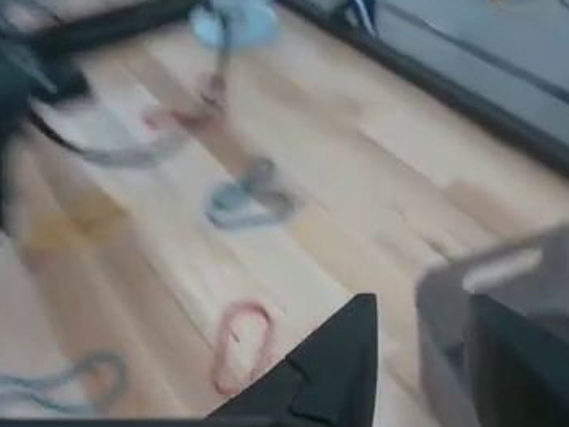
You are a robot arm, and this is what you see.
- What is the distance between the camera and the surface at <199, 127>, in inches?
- 21.4 in.
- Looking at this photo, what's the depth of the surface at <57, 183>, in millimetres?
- 505 mm.
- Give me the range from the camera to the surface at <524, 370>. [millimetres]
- 70 mm.
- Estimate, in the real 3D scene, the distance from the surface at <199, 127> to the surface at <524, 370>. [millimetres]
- 500 mm.
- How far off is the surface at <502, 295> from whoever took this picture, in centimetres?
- 32.7 cm.
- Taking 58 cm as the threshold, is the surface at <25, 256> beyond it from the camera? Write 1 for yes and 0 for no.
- 0
